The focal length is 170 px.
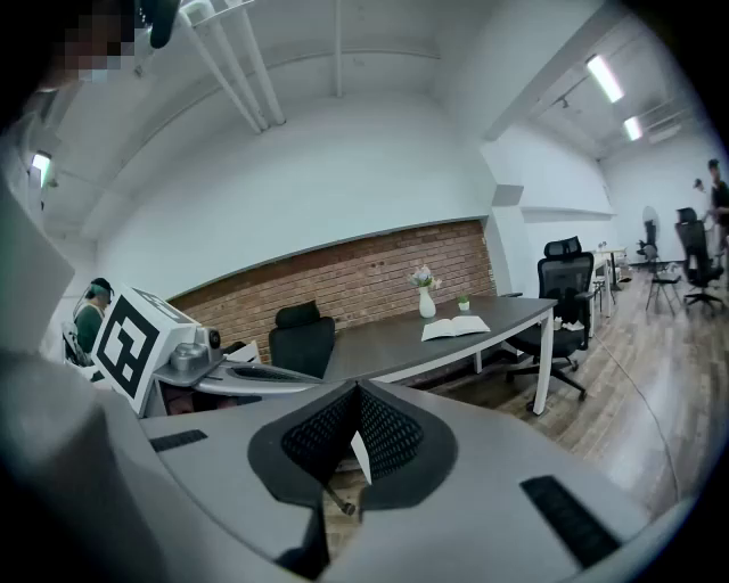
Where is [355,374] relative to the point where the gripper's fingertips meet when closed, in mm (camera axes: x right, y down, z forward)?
(-9, 220, 470)

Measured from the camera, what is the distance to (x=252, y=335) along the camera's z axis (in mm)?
1333

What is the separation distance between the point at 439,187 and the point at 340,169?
849 mm

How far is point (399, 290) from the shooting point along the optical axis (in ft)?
4.57

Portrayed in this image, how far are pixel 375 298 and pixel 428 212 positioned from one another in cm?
83.5

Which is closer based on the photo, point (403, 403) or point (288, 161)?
point (403, 403)

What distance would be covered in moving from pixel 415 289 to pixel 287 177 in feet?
4.66

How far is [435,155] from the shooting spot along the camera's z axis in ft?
4.09

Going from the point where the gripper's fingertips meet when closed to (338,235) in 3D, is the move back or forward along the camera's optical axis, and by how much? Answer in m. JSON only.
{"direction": "forward", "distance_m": 1.117}

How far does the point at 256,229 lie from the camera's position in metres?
1.18

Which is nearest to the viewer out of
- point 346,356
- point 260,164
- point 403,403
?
point 403,403

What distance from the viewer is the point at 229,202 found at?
3.798ft

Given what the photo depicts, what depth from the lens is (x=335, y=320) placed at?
1.37 m

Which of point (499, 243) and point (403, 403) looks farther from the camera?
point (499, 243)

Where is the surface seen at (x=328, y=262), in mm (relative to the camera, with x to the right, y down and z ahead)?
(-257, -277, 1358)

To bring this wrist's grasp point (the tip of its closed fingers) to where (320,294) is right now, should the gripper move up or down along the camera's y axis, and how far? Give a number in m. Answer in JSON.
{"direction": "up", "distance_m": 0.072}

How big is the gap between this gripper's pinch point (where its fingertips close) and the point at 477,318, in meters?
0.90

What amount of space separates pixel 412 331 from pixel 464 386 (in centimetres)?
96.5

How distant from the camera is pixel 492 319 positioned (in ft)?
2.33

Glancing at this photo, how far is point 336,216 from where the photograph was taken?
1217 mm

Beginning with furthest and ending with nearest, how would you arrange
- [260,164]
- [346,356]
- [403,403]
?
[260,164], [346,356], [403,403]

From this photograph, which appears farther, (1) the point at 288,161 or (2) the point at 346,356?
(1) the point at 288,161

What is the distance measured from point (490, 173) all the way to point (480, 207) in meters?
0.32

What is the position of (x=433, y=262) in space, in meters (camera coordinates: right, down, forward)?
(0.631, -0.297, 1.406)

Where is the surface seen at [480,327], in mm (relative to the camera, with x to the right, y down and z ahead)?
(516, 132, 649)

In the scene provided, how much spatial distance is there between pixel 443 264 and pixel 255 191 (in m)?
1.72

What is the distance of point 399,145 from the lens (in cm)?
122.5
